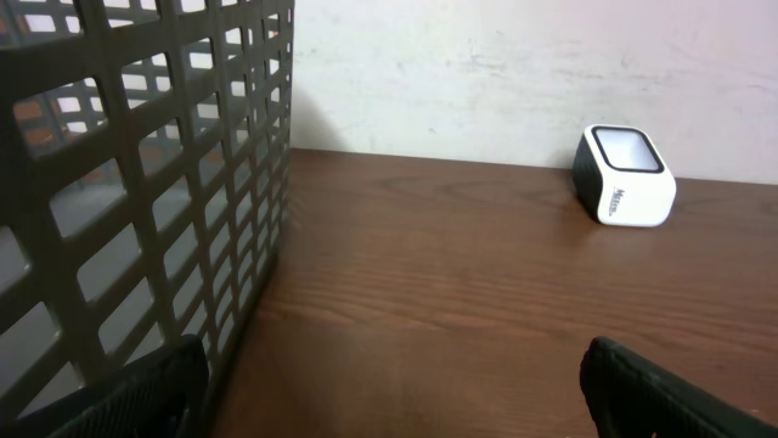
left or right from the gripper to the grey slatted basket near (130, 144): left
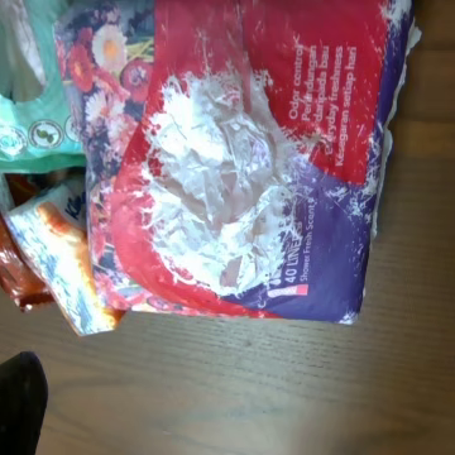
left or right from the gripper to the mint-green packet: left
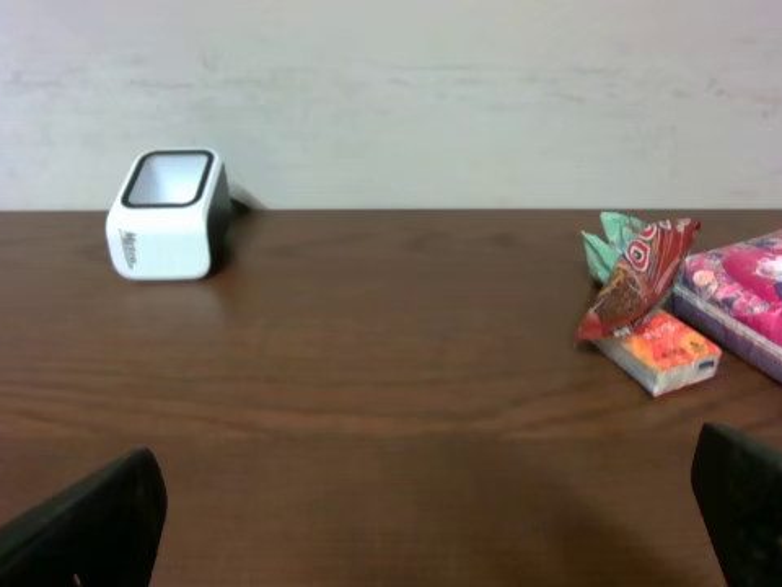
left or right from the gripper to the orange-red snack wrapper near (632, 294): right
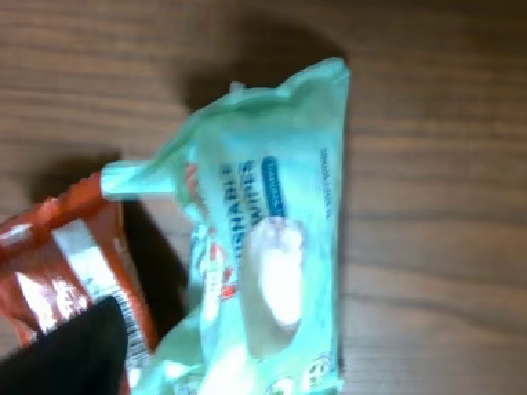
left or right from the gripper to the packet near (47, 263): left
